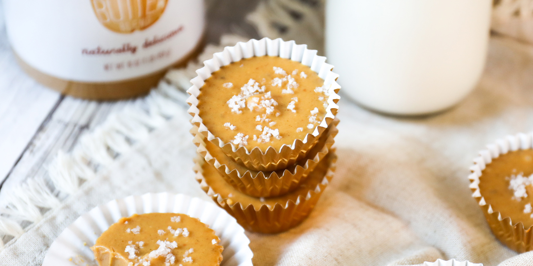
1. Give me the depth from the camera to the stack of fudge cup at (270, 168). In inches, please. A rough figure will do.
12 inches
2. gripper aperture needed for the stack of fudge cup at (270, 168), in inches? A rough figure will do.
2 inches
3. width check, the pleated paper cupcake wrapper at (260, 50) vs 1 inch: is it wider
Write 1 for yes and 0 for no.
1
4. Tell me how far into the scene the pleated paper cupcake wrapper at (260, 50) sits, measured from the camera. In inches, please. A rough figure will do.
13 inches
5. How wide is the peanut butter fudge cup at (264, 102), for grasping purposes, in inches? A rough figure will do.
2 inches
